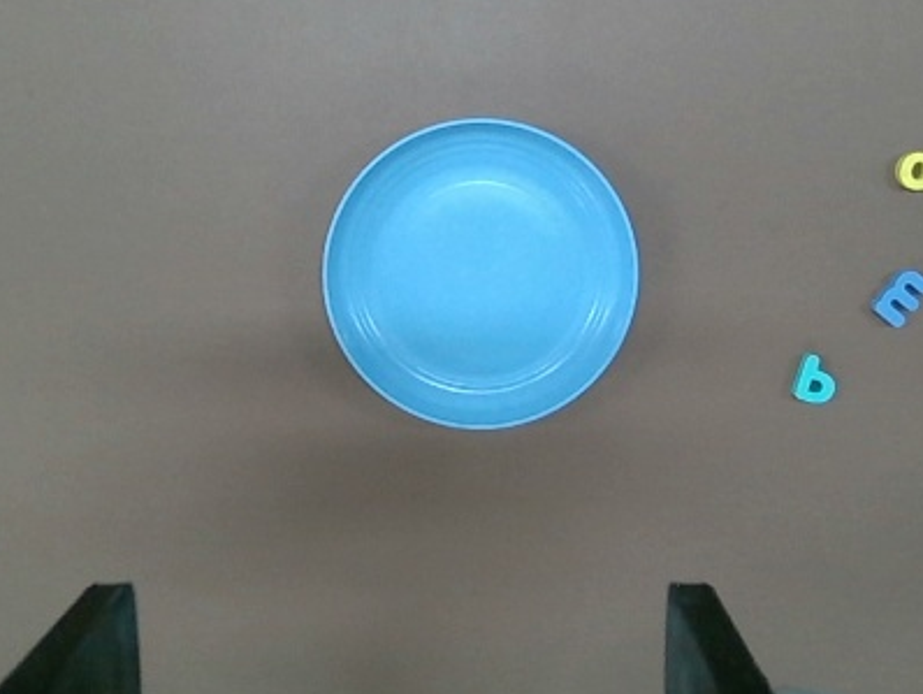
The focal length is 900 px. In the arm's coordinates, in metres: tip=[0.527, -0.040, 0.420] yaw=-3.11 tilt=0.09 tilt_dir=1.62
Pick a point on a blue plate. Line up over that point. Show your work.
Blue plate: pixel (481, 272)
Spot straight below the gripper: (444, 245)
Offset right in the image ~ 0.023 m
Offset up in the image ~ -0.019 m
Image right, in the arm's axes = (cos(yaw), sin(yaw)) = (cos(-3.11), sin(-3.11)) = (-1.000, -0.032)
Image up, in the arm's axes = (-sin(yaw), cos(yaw)) = (0.032, -1.000)
Move = offset right * image right + offset up * image up = 0.023 * (-1.000, -0.032) + (-0.019) * (0.032, -1.000) = (-0.024, 0.018) m
Goal = tip + move = (0.527, -0.040) + (-0.024, 0.018) = (0.503, -0.022) m
Distance to move = sqrt((-0.024)**2 + 0.018**2) = 0.030 m
Already lined up (within 0.02 m)? 0.030 >= 0.02, so no
